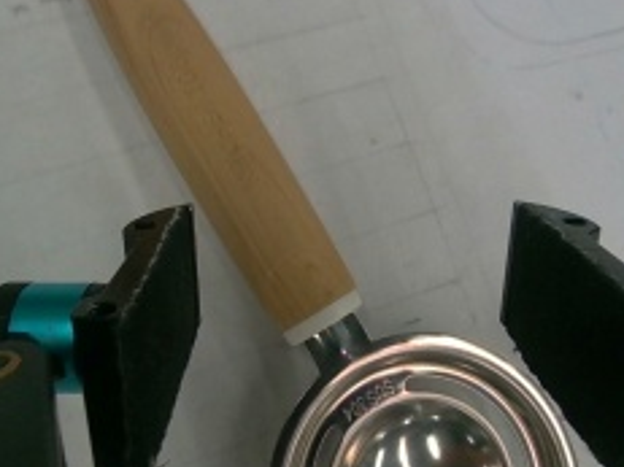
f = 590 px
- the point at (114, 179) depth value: 5.6 inches.
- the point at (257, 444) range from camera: 5.4 inches.
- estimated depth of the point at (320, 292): 5.0 inches.
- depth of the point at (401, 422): 5.5 inches.
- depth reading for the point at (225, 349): 5.5 inches.
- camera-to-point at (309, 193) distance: 5.9 inches.
